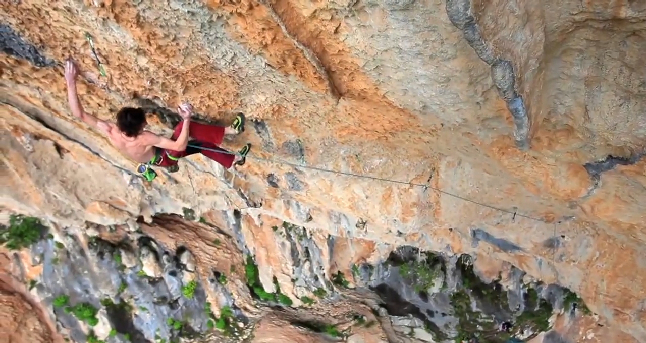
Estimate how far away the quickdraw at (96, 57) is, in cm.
283.4
